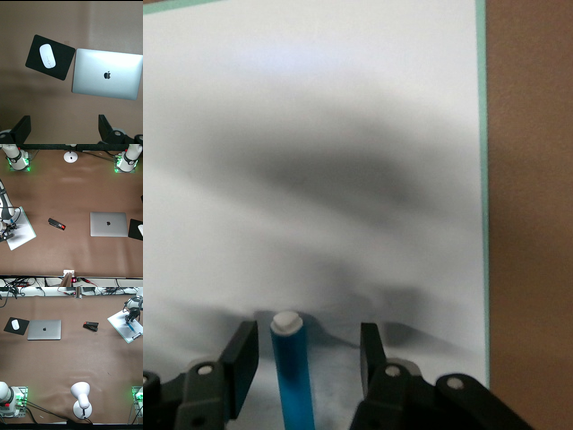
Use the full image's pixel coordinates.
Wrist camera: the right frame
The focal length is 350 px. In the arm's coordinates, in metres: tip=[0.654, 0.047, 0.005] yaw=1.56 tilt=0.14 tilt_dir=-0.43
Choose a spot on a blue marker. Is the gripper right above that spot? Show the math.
Blue marker: at (291, 375)
Where the gripper would land: (312, 338)
Offset right in the image ≈ -0.009 m
Offset up in the image ≈ -0.015 m
Image right, in the arm's axes = (cos(yaw), sin(yaw)) = (cos(1.56), sin(1.56)) = (0.011, 1.000)
Image up, in the arm's axes = (-sin(yaw), cos(yaw)) = (-1.000, 0.011)
Move = offset right × image right + offset up × image up = -0.009 × (0.011, 1.000) + (-0.015) × (-1.000, 0.011) = (0.015, -0.009) m
Target = tip + move = (0.654, 0.047) + (0.015, -0.009) = (0.669, 0.038) m
Distance to move = √(0.015² + (-0.009)²) = 0.017 m
Lined up (within 0.02 m)? 0.017 < 0.02, so yes
